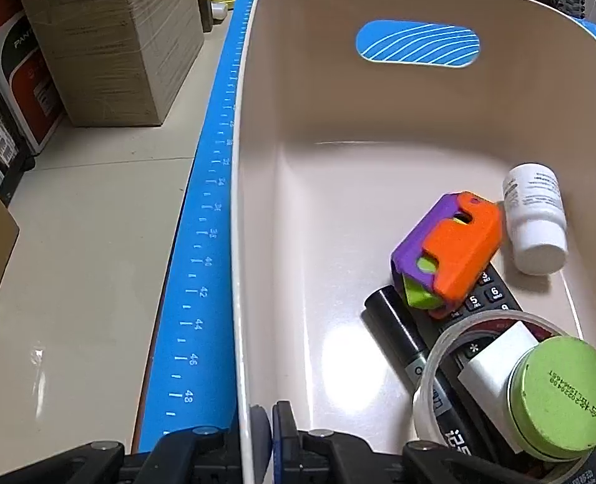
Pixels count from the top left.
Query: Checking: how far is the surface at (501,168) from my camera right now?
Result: 30.5 centimeters
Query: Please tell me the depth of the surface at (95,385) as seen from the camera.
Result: 66.6 centimeters
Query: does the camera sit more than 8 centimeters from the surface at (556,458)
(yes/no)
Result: Yes
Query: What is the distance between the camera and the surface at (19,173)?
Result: 91.9 centimeters
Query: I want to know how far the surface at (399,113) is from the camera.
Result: 30.2 centimeters
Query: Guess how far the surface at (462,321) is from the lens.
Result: 19.5 centimeters
